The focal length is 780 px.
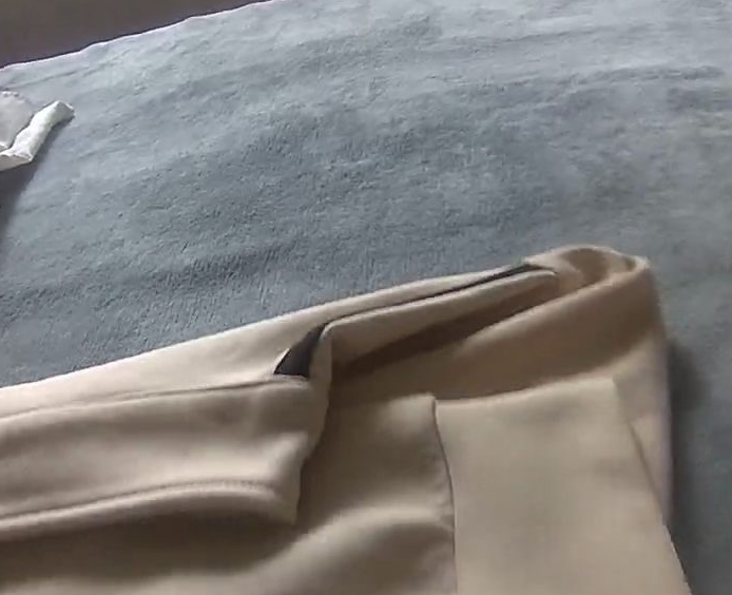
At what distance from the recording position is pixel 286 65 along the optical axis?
2.120ft

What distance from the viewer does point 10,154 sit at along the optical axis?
0.577 m

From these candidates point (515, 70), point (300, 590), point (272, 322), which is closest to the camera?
point (300, 590)

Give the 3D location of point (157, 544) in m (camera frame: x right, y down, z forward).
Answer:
(-0.071, 0.084, 0.254)

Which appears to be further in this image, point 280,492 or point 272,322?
point 272,322

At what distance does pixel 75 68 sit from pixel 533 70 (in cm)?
51.1

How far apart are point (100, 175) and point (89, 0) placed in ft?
3.667

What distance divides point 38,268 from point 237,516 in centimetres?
26.9

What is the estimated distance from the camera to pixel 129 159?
0.561 m

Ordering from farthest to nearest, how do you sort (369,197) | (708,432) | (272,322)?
(369,197), (272,322), (708,432)

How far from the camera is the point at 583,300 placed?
1.000 feet

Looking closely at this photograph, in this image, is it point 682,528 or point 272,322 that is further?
point 272,322

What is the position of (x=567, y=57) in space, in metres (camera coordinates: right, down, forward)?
(0.153, -0.182, 0.560)

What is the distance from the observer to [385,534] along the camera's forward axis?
0.789 ft

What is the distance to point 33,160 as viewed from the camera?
0.609m

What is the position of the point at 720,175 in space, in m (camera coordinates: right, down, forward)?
(0.198, -0.074, 0.407)

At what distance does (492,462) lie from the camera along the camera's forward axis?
0.254 m

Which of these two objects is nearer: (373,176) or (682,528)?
(682,528)

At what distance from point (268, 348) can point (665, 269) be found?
18.6 centimetres

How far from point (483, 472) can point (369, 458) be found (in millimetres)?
40

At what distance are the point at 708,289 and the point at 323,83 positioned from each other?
360 mm

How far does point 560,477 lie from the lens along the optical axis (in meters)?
0.242

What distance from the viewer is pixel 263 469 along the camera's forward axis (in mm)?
261
